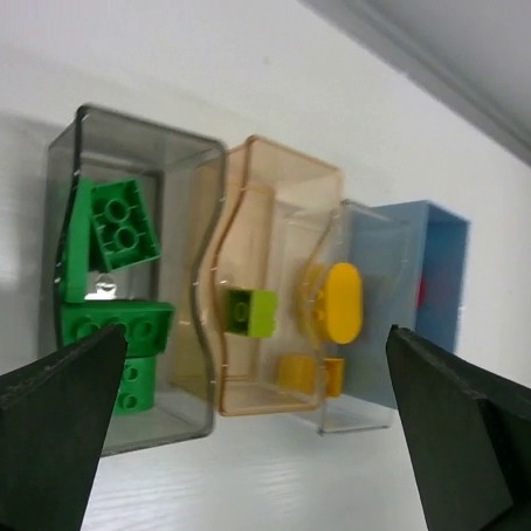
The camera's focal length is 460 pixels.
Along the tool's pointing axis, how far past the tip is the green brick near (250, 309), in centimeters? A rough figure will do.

10 centimeters.

